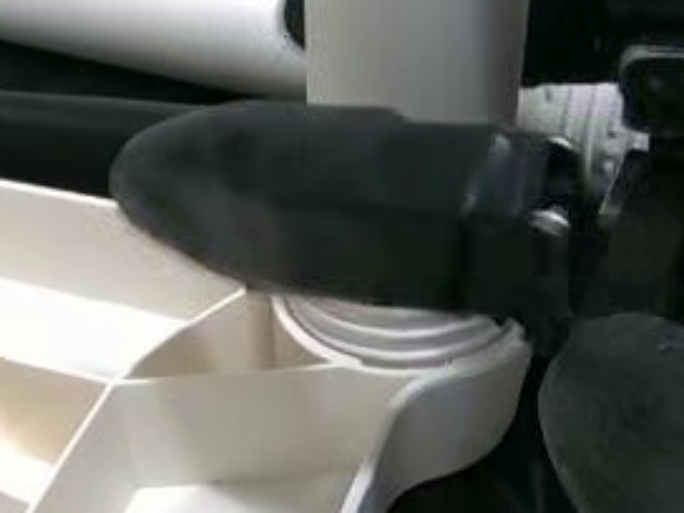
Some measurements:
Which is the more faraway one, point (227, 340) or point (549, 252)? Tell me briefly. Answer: When point (227, 340) and point (549, 252) are compared by camera distance, the farther is point (227, 340).
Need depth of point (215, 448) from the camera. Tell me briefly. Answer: Point (215, 448) is at a depth of 7.1 inches.
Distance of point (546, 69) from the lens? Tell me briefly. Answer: From the lens, point (546, 69) is about 7.1 inches away.
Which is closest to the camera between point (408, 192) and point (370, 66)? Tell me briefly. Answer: In the comparison between point (408, 192) and point (370, 66), the closer to the camera is point (408, 192).
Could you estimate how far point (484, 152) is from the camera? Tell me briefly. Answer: Measured from the camera, point (484, 152) is 5.1 inches away.
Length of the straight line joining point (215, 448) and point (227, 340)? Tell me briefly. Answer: Point (215, 448) and point (227, 340) sit about 0.8 inches from each other.
